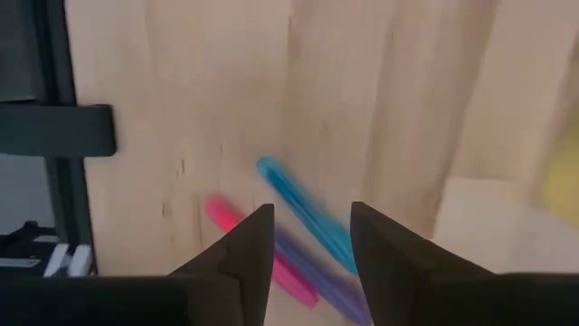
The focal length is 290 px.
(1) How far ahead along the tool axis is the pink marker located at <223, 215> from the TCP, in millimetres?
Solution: About 44 millimetres.
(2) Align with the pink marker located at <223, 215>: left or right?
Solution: Left.
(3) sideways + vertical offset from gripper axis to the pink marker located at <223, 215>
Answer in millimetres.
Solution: 45 millimetres to the left, 26 millimetres down.
